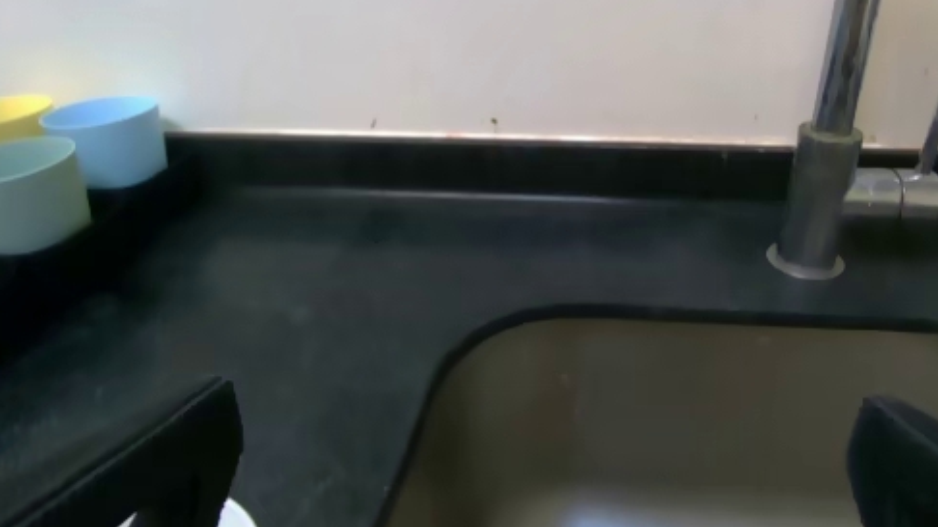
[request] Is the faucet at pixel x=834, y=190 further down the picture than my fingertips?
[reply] No.
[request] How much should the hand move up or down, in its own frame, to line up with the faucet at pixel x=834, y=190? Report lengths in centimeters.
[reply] You'd move 9.9 centimeters down.
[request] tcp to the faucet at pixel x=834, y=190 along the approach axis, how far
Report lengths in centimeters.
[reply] Roughly 26.7 centimeters.
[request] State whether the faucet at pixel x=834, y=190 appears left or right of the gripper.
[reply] Right, I think.
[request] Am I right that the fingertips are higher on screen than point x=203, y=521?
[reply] Yes.
